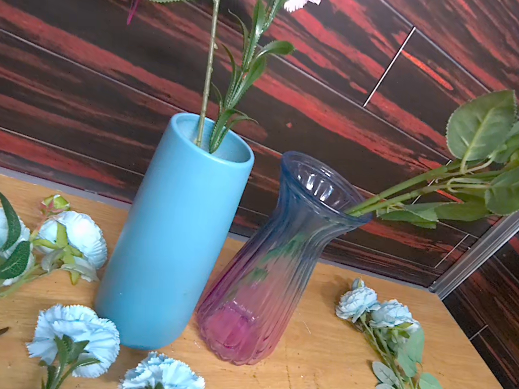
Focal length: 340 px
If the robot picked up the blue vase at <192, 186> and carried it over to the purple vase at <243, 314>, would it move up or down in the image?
down
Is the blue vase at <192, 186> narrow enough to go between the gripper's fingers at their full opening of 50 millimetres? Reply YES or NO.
NO
